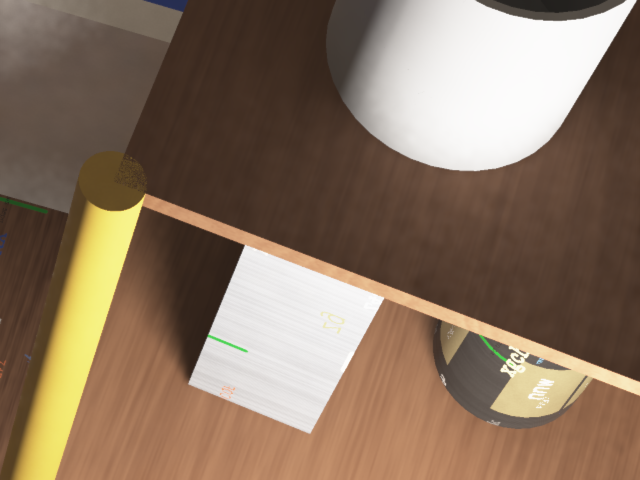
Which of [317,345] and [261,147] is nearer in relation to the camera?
[261,147]

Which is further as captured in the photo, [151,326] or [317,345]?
[151,326]

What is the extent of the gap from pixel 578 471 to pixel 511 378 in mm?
70

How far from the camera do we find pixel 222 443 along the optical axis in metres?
1.008

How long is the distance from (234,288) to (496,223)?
0.626 ft

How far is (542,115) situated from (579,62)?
3.0cm

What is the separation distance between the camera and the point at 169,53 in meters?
0.771

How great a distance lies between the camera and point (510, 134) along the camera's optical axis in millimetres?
757

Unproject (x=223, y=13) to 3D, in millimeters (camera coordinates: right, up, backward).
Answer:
(-32, 75, -782)

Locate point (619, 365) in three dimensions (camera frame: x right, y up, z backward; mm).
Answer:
(95, -40, -753)

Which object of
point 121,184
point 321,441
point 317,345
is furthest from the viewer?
point 321,441

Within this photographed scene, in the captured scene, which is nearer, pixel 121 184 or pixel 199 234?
pixel 121 184

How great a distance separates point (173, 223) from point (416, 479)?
156 mm

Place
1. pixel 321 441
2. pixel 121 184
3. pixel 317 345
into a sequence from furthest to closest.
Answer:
pixel 321 441, pixel 317 345, pixel 121 184

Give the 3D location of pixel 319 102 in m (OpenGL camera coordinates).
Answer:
(0.000, 0.045, -0.774)

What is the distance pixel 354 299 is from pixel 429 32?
0.699ft

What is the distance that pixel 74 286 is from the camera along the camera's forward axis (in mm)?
788

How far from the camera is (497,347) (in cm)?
98.3

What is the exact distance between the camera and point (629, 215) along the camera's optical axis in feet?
2.559

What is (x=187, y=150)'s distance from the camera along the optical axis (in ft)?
2.478

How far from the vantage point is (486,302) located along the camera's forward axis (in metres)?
0.753

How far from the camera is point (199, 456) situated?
1.003 metres

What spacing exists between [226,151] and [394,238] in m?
0.060
